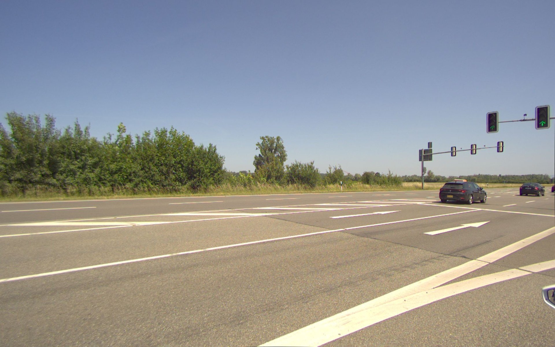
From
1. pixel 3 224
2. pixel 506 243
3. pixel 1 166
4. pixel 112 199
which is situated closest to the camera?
pixel 506 243

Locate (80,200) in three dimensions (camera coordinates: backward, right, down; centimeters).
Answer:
(-1349, -945, 115)

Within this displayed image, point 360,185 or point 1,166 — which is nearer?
point 1,166

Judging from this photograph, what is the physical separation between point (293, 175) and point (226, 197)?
1523cm

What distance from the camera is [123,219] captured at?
8883mm

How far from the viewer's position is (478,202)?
18.3 m

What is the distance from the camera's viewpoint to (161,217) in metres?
9.31

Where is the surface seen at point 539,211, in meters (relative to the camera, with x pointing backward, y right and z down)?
(-13.56, 12.40, 1.65)

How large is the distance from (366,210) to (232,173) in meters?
17.5

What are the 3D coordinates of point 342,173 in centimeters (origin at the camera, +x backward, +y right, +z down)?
(-3559, 780, -21)

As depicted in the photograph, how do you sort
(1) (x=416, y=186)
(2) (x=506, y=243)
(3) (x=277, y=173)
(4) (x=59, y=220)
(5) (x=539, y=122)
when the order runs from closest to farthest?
(2) (x=506, y=243) < (4) (x=59, y=220) < (5) (x=539, y=122) < (3) (x=277, y=173) < (1) (x=416, y=186)

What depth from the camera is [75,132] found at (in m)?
18.2

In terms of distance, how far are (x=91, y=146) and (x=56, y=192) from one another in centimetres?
367

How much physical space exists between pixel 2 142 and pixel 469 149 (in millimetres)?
48419

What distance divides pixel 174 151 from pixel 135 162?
9.42 feet

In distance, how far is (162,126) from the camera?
21563 millimetres

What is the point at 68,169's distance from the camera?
17.3 metres

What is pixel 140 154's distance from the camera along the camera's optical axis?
2024 centimetres

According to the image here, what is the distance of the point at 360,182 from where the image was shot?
37.6 metres

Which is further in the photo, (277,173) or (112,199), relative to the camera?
(277,173)

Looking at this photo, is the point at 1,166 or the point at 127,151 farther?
the point at 127,151

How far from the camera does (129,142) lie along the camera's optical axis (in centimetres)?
2075

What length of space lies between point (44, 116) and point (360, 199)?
2005 cm
